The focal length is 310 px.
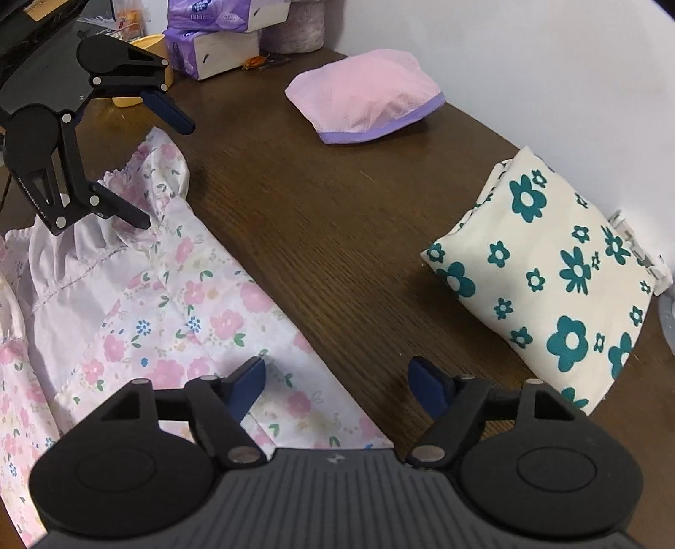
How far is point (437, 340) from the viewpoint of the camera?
0.598 ft

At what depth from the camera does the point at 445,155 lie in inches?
10.82

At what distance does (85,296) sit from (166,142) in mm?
133

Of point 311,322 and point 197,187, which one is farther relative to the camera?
point 197,187

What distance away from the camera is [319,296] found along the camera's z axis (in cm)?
19.1

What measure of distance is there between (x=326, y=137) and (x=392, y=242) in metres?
0.120

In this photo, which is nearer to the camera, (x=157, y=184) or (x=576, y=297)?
(x=576, y=297)

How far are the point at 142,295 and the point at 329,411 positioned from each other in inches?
5.30

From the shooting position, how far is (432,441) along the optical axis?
0.060m

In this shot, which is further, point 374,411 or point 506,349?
point 506,349

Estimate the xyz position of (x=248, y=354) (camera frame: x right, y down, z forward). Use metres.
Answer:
(-0.045, 0.035, 0.153)

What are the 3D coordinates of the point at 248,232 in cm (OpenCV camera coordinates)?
(-6.2, -3.7, 21.1)

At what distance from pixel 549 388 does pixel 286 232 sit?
18.2 cm

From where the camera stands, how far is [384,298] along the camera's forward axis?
0.634 ft

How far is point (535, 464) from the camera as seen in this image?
0.147 ft

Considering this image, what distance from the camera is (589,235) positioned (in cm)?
16.4

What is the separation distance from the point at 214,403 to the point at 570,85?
1.335 ft

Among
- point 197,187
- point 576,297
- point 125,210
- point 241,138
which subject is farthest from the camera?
point 241,138

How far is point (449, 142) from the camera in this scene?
288 mm

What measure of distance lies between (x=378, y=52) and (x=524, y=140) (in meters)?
0.205

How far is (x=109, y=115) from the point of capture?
29.5 centimetres

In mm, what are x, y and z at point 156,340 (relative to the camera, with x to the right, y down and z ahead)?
(-105, 32, 160)

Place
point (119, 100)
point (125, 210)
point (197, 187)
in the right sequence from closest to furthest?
point (125, 210)
point (197, 187)
point (119, 100)
